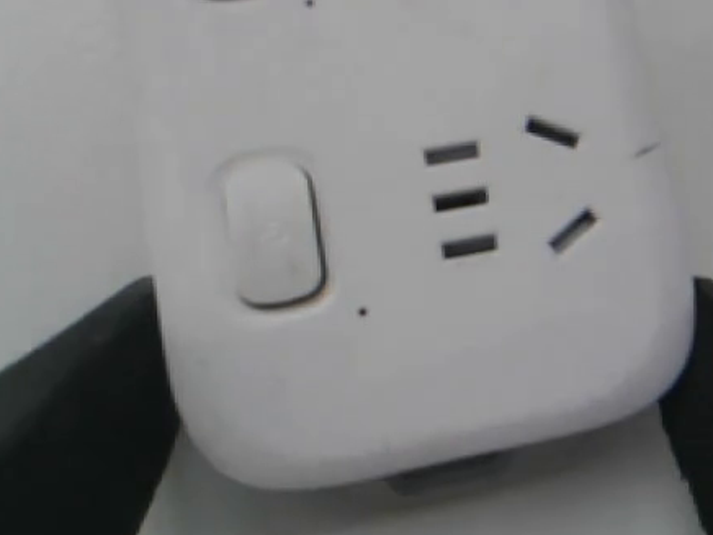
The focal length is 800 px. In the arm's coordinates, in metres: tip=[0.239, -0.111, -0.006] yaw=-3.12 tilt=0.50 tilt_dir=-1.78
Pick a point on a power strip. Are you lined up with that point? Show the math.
Power strip: at (424, 128)
Where the gripper would land: (431, 371)
Offset right in the image: about -0.003 m
Offset up in the image: about 0.033 m
Image right, in the arm's axes = (cos(yaw), sin(yaw)) = (cos(-3.12), sin(-3.12)) = (-1.000, -0.022)
Image up, in the arm's axes = (-sin(yaw), cos(yaw)) = (0.022, -1.000)
Move = offset right * image right + offset up * image up = -0.003 * (-1.000, -0.022) + 0.033 * (0.022, -1.000) = (0.004, -0.033) m
Target = tip + move = (0.239, -0.111) + (0.004, -0.033) = (0.243, -0.144) m
Distance to move = sqrt(0.004^2 + (-0.033)^2) = 0.033 m
Lined up (within 0.02 m)? 0.033 >= 0.02, so no
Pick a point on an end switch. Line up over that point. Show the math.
End switch: at (275, 231)
Where the gripper would land: (431, 371)
Offset right in the image: about -0.023 m
Offset up in the image: about 0.019 m
Image right, in the arm's axes = (cos(yaw), sin(yaw)) = (cos(-3.12), sin(-3.12)) = (-1.000, -0.022)
Image up, in the arm's axes = (-sin(yaw), cos(yaw)) = (0.022, -1.000)
Move = offset right * image right + offset up * image up = -0.023 * (-1.000, -0.022) + 0.019 * (0.022, -1.000) = (0.023, -0.018) m
Target = tip + move = (0.239, -0.111) + (0.023, -0.018) = (0.262, -0.129) m
Distance to move = sqrt(0.023^2 + (-0.018)^2) = 0.029 m
Already lined up (within 0.02 m)? 0.029 >= 0.02, so no
